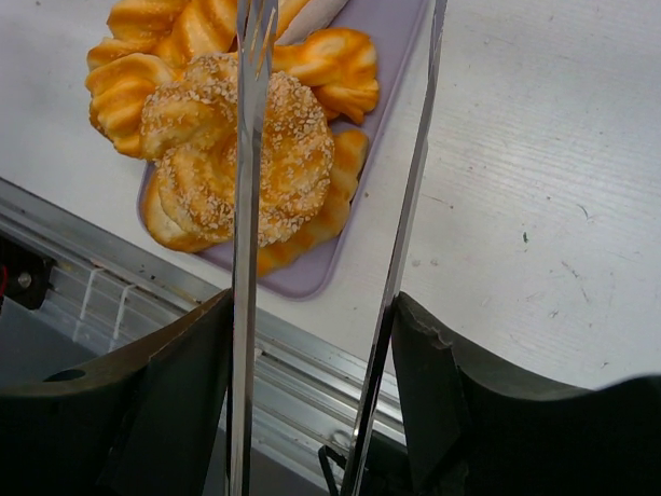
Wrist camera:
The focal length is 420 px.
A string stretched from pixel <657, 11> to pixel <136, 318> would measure 0.54m.
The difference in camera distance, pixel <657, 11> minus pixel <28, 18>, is -0.19m.
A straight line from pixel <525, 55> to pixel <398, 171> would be 0.13m long.
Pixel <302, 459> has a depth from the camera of 0.41m.
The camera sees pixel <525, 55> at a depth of 0.32m.
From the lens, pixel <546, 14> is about 0.32m away.
